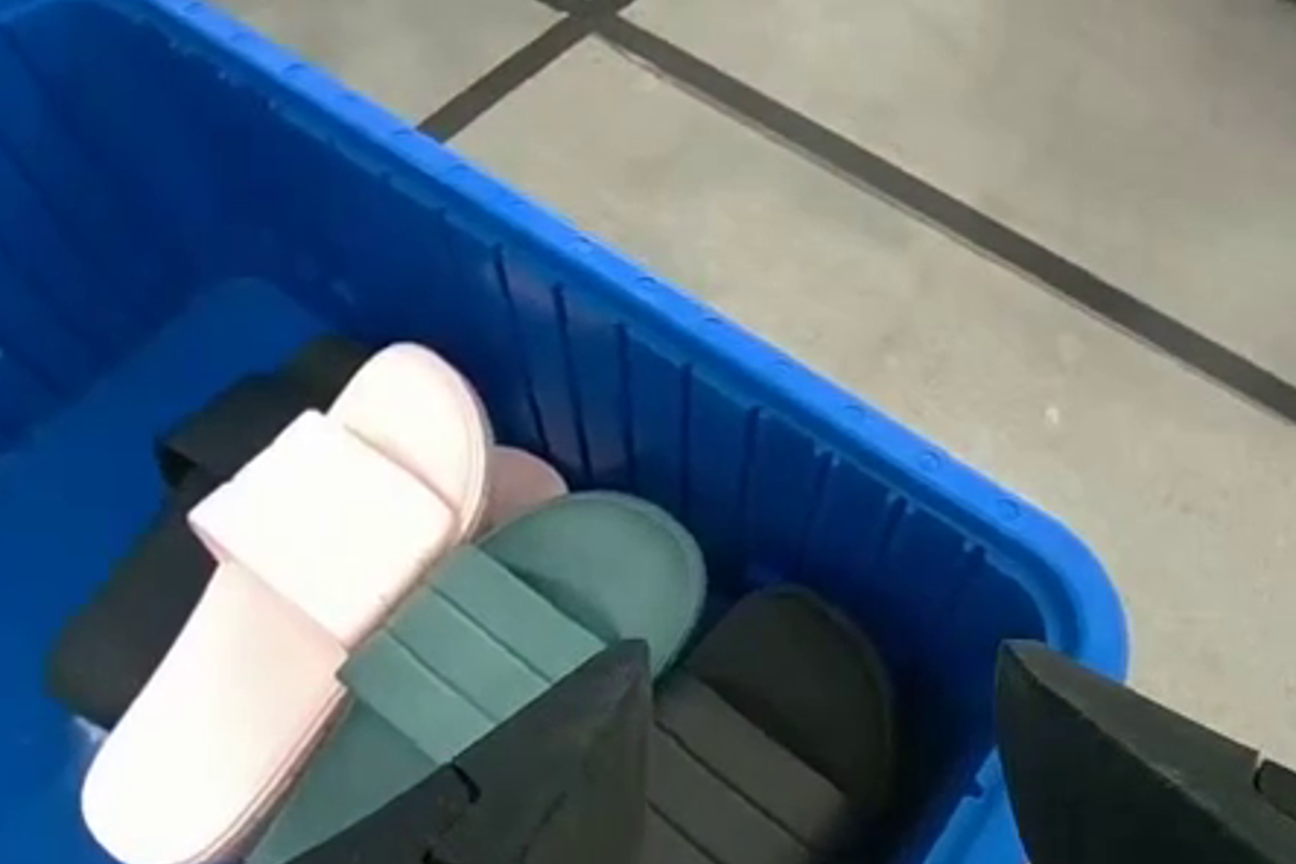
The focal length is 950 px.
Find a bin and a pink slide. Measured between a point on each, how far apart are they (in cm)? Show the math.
Bin: pixel (129, 205), depth ≈ 51.5 cm
Pink slide: pixel (331, 523), depth ≈ 39.9 cm
Gap across the image ≈ 23.8 cm
Depth gap = 51.5 - 39.9 = 11.6 cm
Distance = √(gap across the image² + depth gap²) = √(23.8² + 11.6²) = 26.5 cm
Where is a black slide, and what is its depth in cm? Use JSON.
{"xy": [772, 757], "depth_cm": 35.5}
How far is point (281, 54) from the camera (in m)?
0.41
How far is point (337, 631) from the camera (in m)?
0.39
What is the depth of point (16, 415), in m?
0.53
